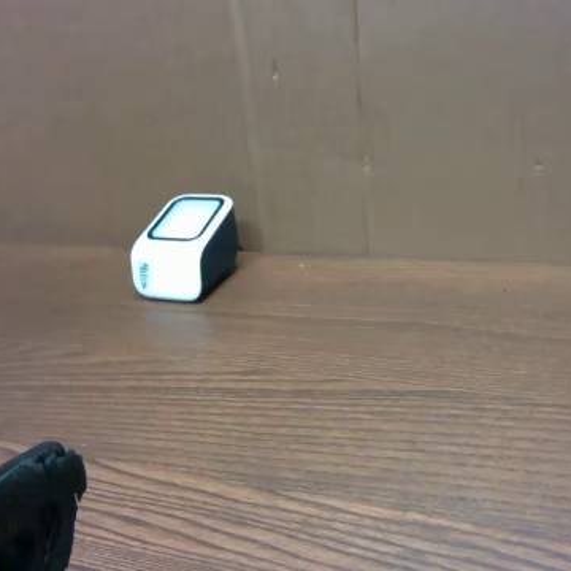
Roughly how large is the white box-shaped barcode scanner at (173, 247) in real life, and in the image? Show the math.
Real span ≈ 12.1 cm
Edges: (132, 247), (238, 247)
Apparent span = 238 − 132 = 106 px
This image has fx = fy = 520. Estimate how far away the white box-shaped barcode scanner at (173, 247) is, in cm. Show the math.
Distance = focal length × real span / apparent span = 520 × 12.1 / 106 = 59.4 cm
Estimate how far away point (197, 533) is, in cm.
30.1
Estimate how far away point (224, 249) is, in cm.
60.0
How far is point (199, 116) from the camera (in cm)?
64.2
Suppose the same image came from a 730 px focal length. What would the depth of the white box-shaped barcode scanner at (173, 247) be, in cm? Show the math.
Distance = focal length × real span / apparent span = 730 × 12.1 / 106 = 83.3 cm
